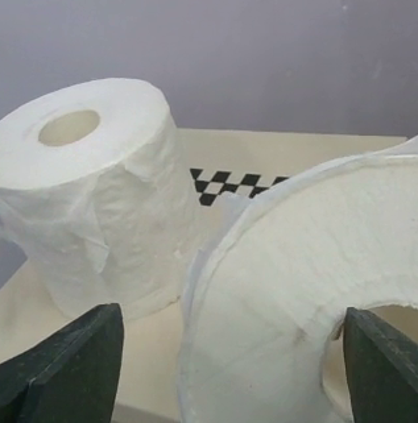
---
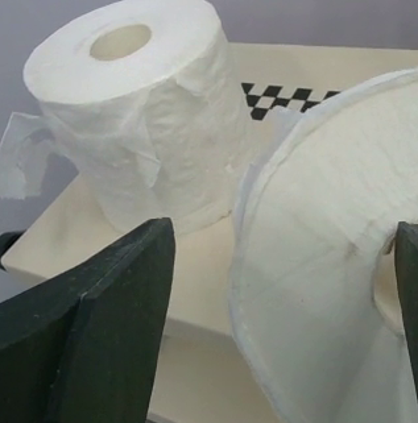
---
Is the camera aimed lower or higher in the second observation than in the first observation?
Lower
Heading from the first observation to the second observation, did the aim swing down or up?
Down
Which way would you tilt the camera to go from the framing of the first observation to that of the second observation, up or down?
Down
